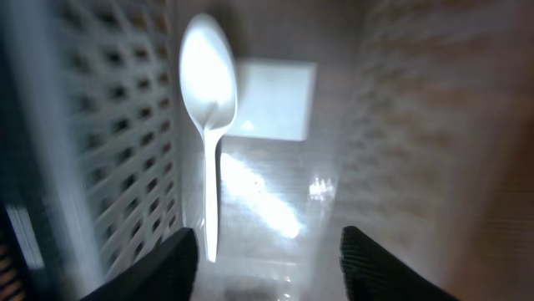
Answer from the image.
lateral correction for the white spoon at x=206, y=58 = Left
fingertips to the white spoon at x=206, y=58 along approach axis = 0.093 m
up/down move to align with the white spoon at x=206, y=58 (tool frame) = Up 0.053 m
